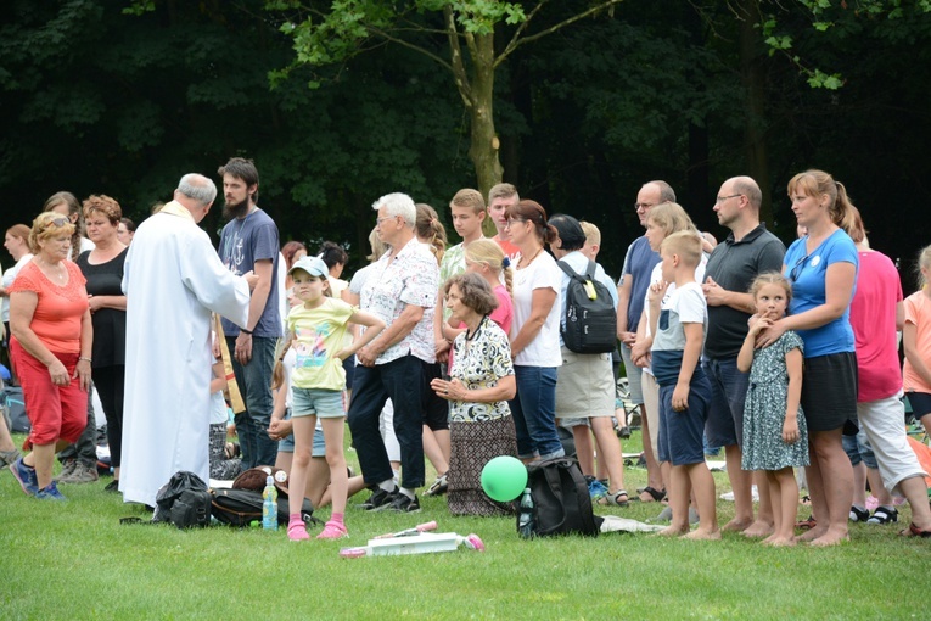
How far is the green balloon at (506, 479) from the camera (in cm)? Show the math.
Edges: (480, 478), (528, 478)
True size ≈ 27.7 cm
Size in the image = 528 − 480 = 48 px
Focal length ≈ 2340 px
Distance from the camera = focal length × true size ÷ size in the image = 2340 × 27.7 ÷ 48 = 1350.4 cm
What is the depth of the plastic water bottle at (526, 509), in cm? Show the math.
Edges: (525, 487), (525, 538)
True size ≈ 29.4 cm
Size in the image = 538 − 487 = 51 px
Distance from the camera = focal length × true size ÷ size in the image = 2340 × 29.4 ÷ 51 = 1348.9 cm
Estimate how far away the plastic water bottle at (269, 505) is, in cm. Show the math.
Edges: (269, 474), (269, 530)
True size ≈ 34.5 cm
Size in the image = 530 − 474 = 56 px
Distance from the camera = focal length × true size ÷ size in the image = 2340 × 34.5 ÷ 56 = 1441.6 cm
